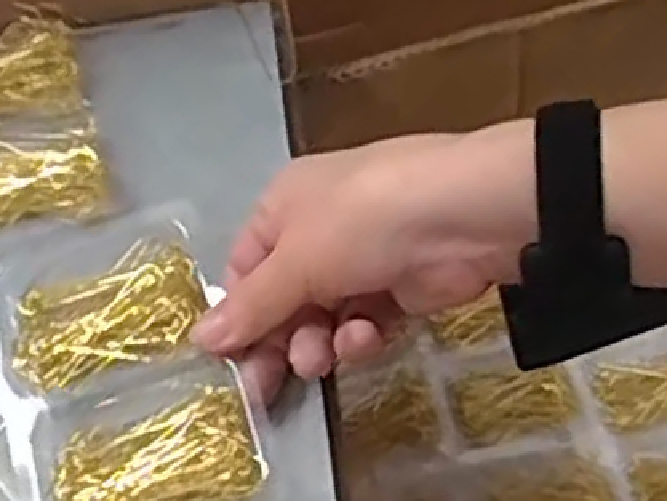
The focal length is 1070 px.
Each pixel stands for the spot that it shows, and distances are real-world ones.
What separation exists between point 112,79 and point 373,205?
214 millimetres

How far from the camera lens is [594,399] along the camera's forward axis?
2.055 feet

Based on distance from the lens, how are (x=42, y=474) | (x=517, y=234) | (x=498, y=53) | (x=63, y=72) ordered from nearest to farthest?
(x=517, y=234) < (x=42, y=474) < (x=63, y=72) < (x=498, y=53)

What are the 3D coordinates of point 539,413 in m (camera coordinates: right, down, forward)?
(0.124, 0.098, 0.633)

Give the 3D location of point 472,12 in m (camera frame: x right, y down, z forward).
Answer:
(0.148, -0.251, 1.130)

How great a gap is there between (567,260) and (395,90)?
0.27 metres

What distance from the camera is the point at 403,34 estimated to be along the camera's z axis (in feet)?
3.72

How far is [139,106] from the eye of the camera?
506mm

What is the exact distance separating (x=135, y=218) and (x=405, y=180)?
0.488 ft

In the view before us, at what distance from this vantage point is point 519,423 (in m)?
0.63

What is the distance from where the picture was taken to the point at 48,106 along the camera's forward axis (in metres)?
0.49

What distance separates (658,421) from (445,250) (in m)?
0.32

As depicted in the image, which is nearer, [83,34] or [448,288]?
[448,288]

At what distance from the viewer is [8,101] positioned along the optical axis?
0.49 meters

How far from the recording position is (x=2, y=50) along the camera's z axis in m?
0.51

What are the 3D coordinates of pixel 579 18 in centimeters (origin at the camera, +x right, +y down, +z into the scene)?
(13.9, -13.1, 59.9)

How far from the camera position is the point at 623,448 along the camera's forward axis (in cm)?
61.0

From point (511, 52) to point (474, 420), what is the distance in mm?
217

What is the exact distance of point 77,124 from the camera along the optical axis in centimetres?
47.8

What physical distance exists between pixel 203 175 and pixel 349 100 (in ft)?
0.46

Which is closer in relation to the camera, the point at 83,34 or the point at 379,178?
the point at 379,178

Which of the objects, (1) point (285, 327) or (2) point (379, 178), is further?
(1) point (285, 327)

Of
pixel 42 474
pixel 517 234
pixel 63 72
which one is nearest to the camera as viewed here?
pixel 517 234
